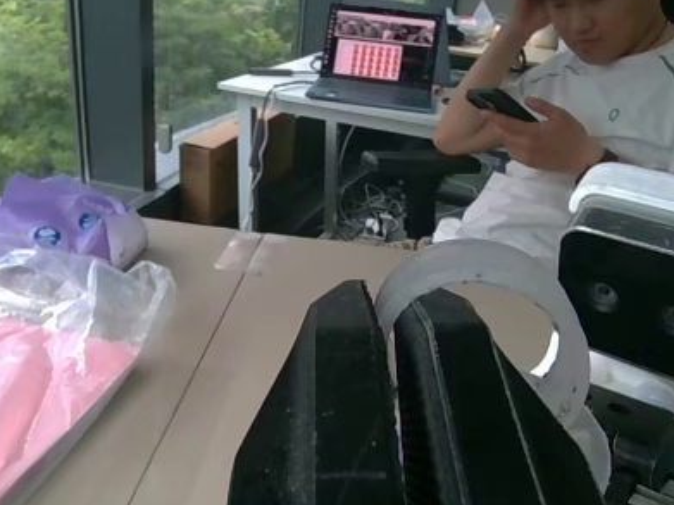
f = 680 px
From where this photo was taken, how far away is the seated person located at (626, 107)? 41.5 inches
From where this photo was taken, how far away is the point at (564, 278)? 6.8 inches
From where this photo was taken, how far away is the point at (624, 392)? 7.1 inches
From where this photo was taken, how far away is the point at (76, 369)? 18.2 inches
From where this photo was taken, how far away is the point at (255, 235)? 29.5 inches
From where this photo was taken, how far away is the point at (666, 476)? 6.8 inches
